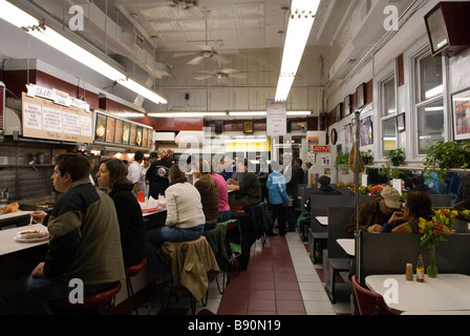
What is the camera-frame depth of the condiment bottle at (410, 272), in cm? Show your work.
Opposite edges: (409, 263), (409, 280)
Physical span across the line of sight: about 14.3 cm
Apparent span = 280 - 263 = 17 px
Focal length: about 300 px
Depth = focal length * physical span / apparent span = 300 * 14.3 / 17 = 252.4 cm
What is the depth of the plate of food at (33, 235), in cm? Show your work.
Opposite edges: (15, 237), (48, 237)
Physical span across the line of sight: about 28.4 cm
Apparent span = 48 - 15 = 33 px
Depth = focal length * physical span / apparent span = 300 * 28.4 / 33 = 258.2 cm
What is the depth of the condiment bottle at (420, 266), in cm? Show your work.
Opposite edges: (420, 254), (420, 282)
Physical span across the line of sight: about 22.5 cm
Apparent span = 282 - 254 = 28 px
Depth = focal length * physical span / apparent span = 300 * 22.5 / 28 = 241.1 cm
